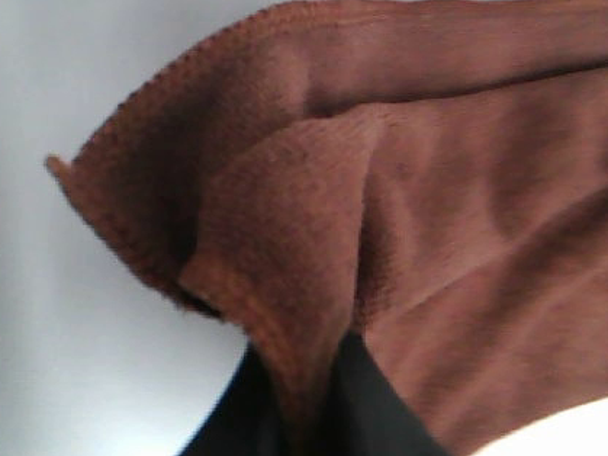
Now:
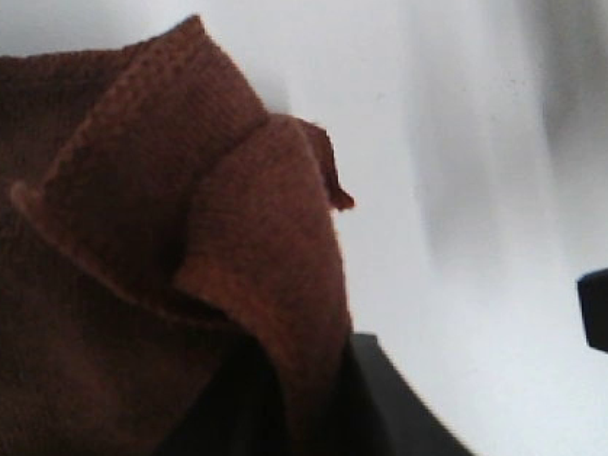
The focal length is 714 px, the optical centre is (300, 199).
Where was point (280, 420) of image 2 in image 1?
on the gripper
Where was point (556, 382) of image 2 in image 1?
out of view
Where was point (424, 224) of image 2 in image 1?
out of view
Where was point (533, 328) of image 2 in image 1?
out of view
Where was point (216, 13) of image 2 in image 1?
out of view
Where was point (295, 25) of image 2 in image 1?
out of view
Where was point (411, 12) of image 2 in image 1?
out of view
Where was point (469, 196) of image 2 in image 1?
out of view
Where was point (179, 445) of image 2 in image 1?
on the gripper
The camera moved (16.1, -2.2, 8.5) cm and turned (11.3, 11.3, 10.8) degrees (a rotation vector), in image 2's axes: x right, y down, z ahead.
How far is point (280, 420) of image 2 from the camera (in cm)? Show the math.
Same point in image 1: it moves with the camera, so can't triangulate
Estimated depth: about 9.8 cm
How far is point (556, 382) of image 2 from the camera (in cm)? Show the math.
Same point in image 1: out of view, so can't triangulate
Estimated depth: about 32.1 cm
